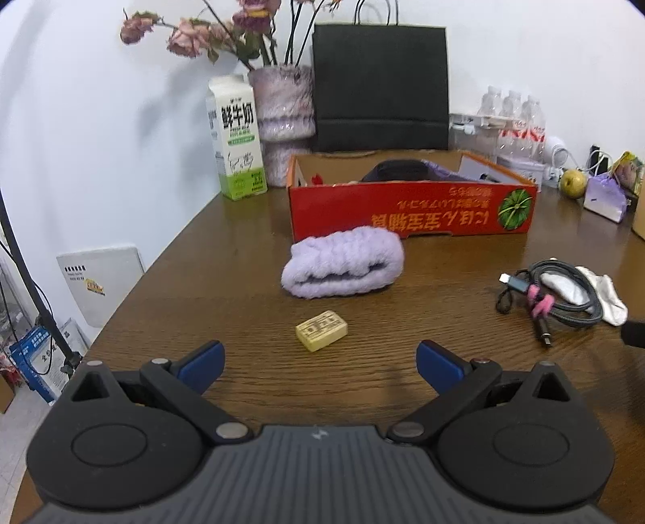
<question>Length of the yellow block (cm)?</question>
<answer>Approximately 3.5cm</answer>
